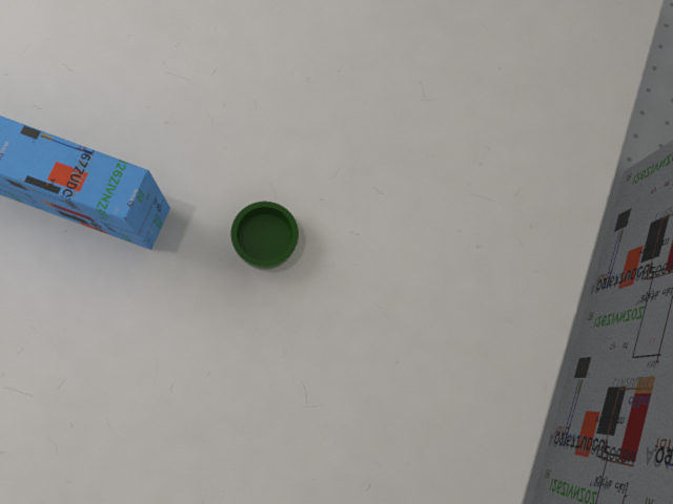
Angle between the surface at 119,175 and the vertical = 90 degrees
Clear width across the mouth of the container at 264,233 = 3.7 centimeters
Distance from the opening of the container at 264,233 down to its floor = 1.4 centimeters
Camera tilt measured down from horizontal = 76 degrees
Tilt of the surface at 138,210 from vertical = 0 degrees
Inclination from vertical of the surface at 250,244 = 90 degrees
